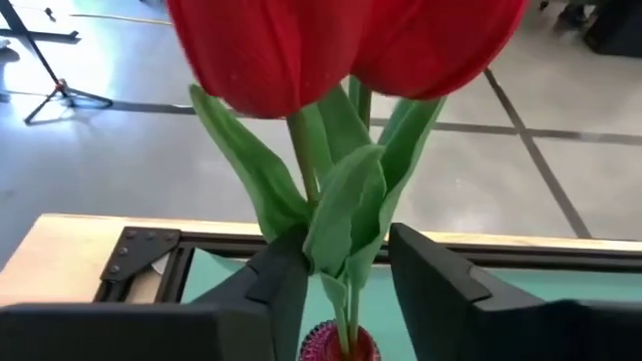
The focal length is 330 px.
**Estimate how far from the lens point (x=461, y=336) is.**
roughly 0.2ft

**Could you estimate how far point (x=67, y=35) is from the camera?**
roughly 7.4ft

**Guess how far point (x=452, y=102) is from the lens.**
roughly 6.9ft

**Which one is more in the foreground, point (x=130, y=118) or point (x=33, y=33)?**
point (x=130, y=118)

